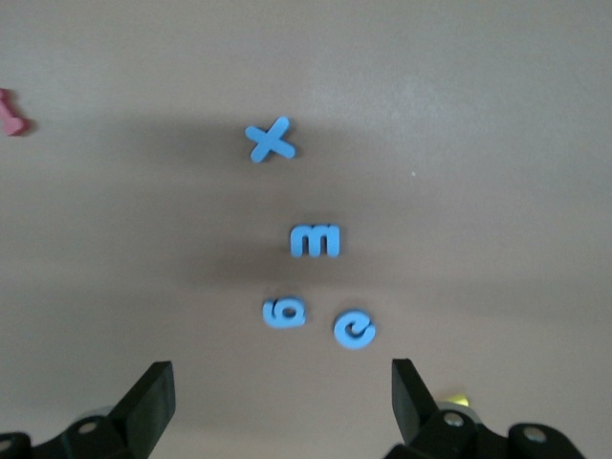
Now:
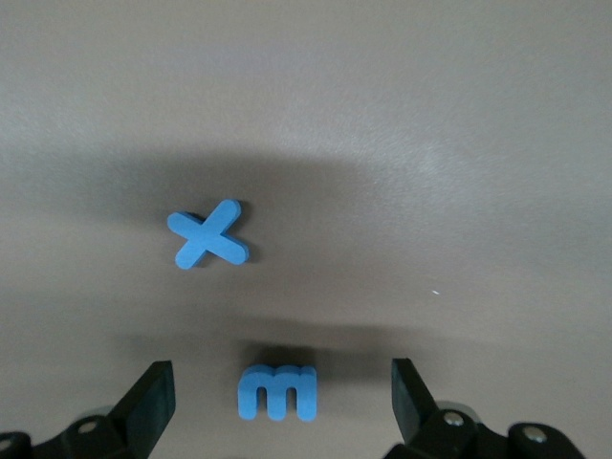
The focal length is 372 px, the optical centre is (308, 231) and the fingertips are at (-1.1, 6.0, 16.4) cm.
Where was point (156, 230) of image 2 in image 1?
[238, 138]
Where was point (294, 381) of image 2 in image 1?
[325, 230]
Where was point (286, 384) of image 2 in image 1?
[320, 233]
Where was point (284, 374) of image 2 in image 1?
[319, 226]
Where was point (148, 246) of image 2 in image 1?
[233, 148]
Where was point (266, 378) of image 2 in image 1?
[307, 229]
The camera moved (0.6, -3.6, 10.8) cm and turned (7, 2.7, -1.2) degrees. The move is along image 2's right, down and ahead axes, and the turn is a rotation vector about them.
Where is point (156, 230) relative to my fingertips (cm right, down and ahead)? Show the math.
In image 1: (238, 138)
Lens distortion: small
Corrected for the turn = (238, 138) rotated by (-7, -2.7, 1.2) degrees = (223, 183)
Parallax in x = 223 - 156 = 67 px
Pixels from centre = 223 - 308 = -85 px
Depth = (focal length * move right - pixels from centre * move ahead) / parallax = (372 * 0.6 - (-85) * 10.8) / 67 = (223.2 - (-918)) / 67 = 1141.2 / 67 = 17.0 cm
Right of the camera = (x - centre x) * depth / focal length = (156 - 308) * 17.0 / 372 = -6.9 cm
Down from the camera = (y - centre y) * depth / focal length = (230 - 231) * 17.0 / 372 = 0.0 cm
From the fingertips = (right, down, depth) - fingertips = (-6.9, 0.0, 17.0) - (-1.1, 6.0, 16.4) = (-5.8, -6.0, 0.6) cm
Between the fingers? no
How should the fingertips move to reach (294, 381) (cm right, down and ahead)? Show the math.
In image 1: (325, 230)
Lens distortion: small
Corrected for the turn = (325, 230) rotated by (-7, -2.7, 1.2) degrees = (307, 276)
Parallax in y = 276 - 381 = -105 px
Pixels from centre = 276 - 231 = 45 px
Depth = (focal length * move down - pixels from centre * move ahead) / parallax = (372 * (-3.6) - 45 * 10.8) / (-105) = (-1339.2 - 486) / (-105) = -1825.2 / (-105) = 17.4 cm
Right of the camera = (x - centre x) * depth / focal length = (294 - 308) * 17.4 / 372 = -0.7 cm
Down from the camera = (y - centre y) * depth / focal length = (381 - 231) * 17.4 / 372 = 7.0 cm
From the fingertips = (right, down, depth) - fingertips = (-0.7, 7.0, 17.4) - (-1.1, 6.0, 16.4) = (0.4, 1.0, 1.0) cm
Between the fingers? maybe
